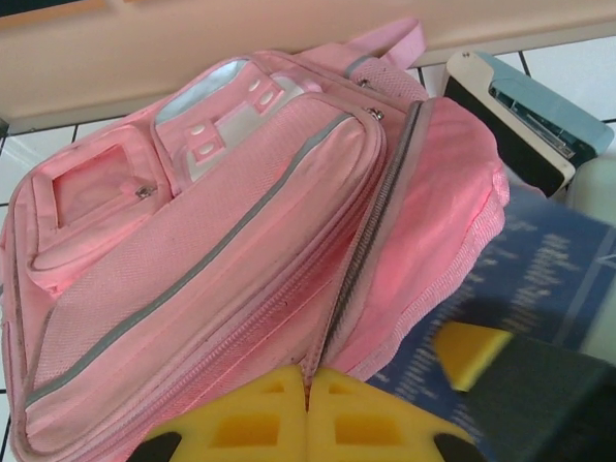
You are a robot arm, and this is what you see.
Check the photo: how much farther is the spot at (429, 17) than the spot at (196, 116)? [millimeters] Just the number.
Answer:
55
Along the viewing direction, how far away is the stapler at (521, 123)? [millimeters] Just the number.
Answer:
341
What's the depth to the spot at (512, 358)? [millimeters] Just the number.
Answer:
168
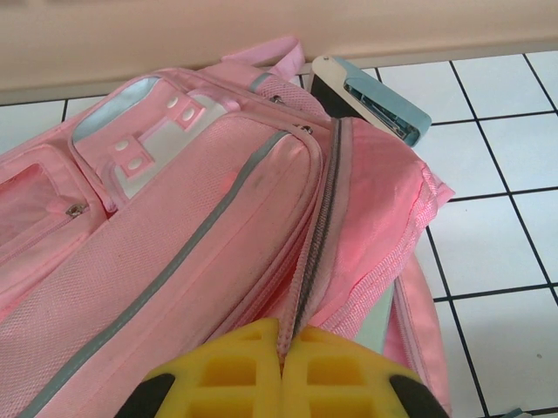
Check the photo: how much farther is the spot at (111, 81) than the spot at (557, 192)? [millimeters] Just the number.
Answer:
86
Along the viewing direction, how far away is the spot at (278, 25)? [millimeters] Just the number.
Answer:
422
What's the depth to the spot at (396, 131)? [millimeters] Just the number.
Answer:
368
